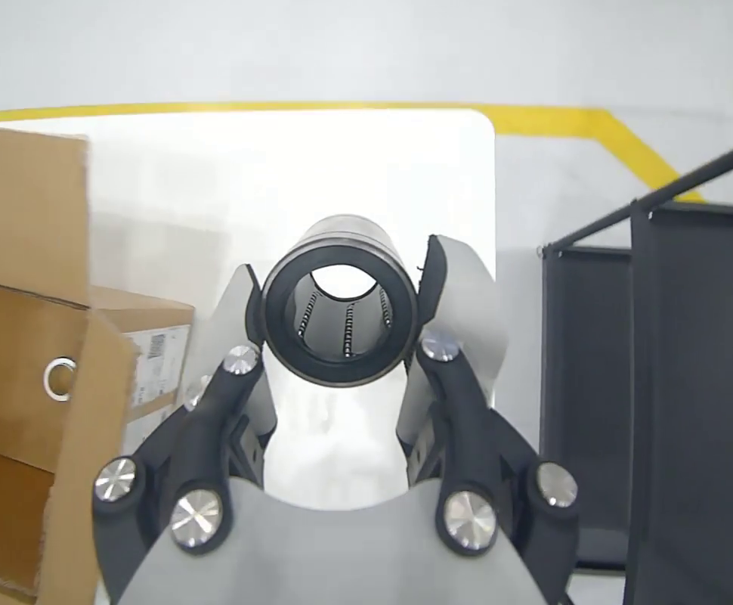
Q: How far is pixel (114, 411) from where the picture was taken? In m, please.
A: I'd say 0.186 m.
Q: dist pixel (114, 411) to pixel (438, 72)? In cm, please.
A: 121.6 cm or so.
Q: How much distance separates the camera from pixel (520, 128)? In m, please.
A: It's roughly 1.048 m from the lens.
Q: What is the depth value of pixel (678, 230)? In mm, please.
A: I'd say 600 mm.
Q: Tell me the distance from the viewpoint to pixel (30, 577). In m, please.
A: It's 0.270 m away.
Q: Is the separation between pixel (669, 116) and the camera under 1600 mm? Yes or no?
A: Yes
